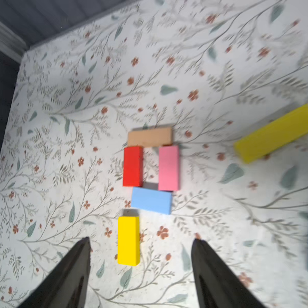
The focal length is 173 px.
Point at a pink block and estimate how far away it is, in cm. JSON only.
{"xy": [168, 168], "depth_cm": 25.3}
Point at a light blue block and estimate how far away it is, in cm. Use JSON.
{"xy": [151, 199], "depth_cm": 25.2}
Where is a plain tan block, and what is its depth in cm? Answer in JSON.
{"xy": [149, 136], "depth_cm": 27.9}
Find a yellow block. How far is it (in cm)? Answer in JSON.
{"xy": [129, 240], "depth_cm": 25.2}
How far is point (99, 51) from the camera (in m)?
0.400
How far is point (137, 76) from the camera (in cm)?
33.7
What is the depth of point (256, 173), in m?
0.220
